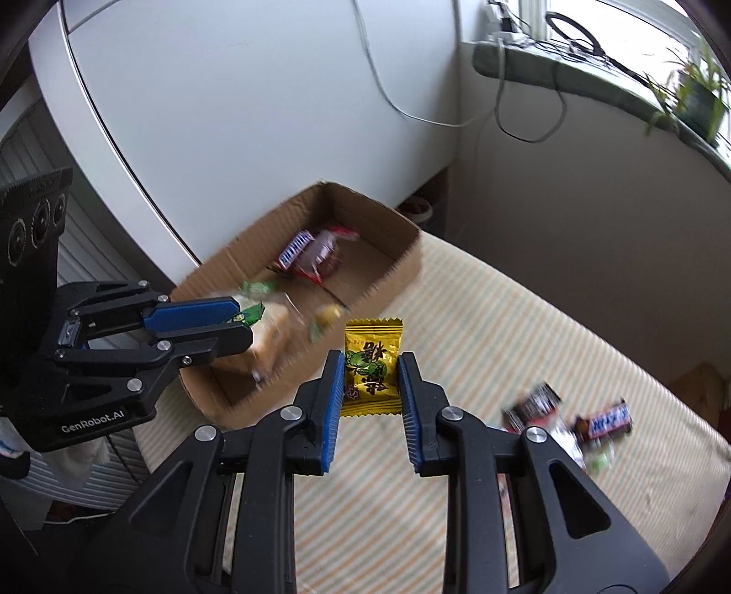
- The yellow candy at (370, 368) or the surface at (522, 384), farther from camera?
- the surface at (522, 384)
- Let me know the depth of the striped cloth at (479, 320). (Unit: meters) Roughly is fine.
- 0.26 meters
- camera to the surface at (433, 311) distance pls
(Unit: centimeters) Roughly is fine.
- 27 centimeters
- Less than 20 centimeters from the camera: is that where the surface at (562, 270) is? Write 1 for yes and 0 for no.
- 0
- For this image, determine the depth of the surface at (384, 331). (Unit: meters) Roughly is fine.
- 0.12 meters
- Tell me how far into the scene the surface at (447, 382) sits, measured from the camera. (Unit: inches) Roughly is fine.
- 9 inches
